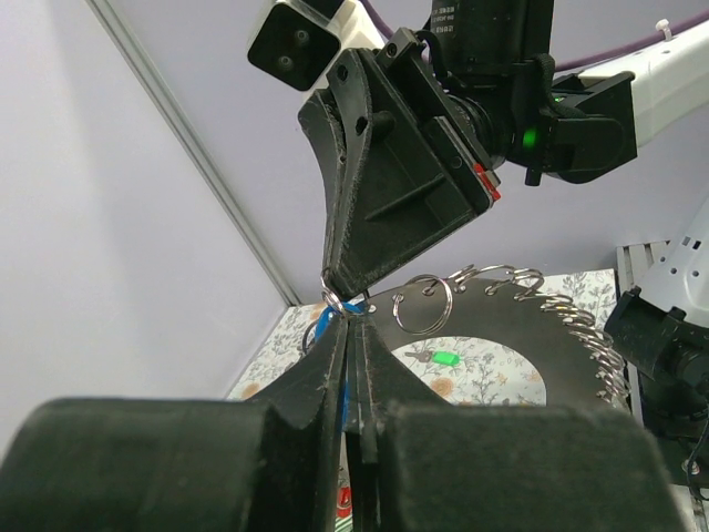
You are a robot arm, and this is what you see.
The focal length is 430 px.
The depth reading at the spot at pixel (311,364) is 9.8 cm.
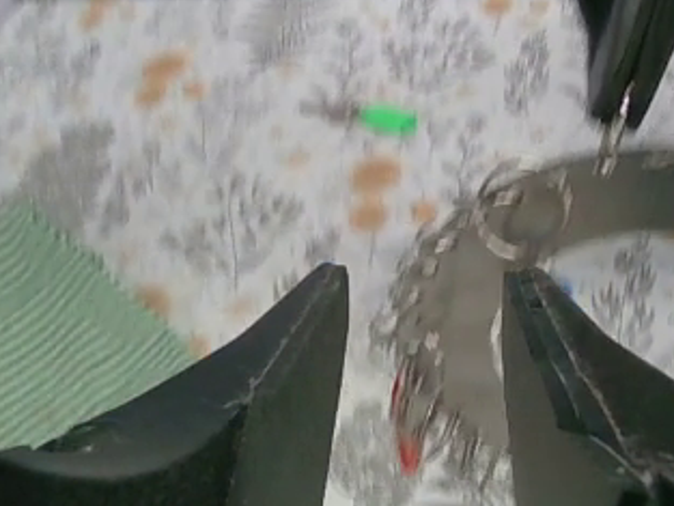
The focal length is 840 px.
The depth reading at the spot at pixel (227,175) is 64.3 cm.
